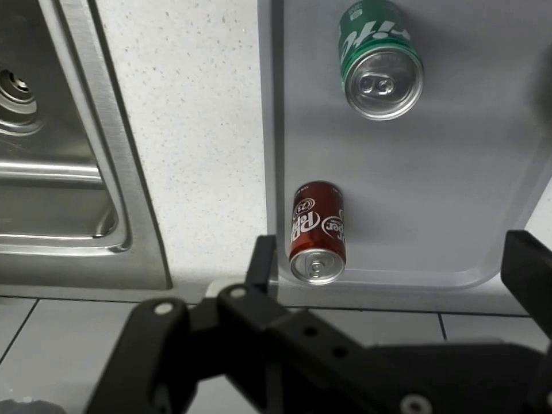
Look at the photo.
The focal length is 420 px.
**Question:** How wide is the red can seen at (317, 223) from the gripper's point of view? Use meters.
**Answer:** approximately 0.053 m

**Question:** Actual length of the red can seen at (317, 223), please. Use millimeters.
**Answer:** approximately 114 mm

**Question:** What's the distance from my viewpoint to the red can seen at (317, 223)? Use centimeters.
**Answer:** approximately 41.8 cm

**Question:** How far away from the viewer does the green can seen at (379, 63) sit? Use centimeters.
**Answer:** approximately 27.7 cm

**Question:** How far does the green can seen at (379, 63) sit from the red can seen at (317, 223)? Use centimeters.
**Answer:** approximately 18.5 cm

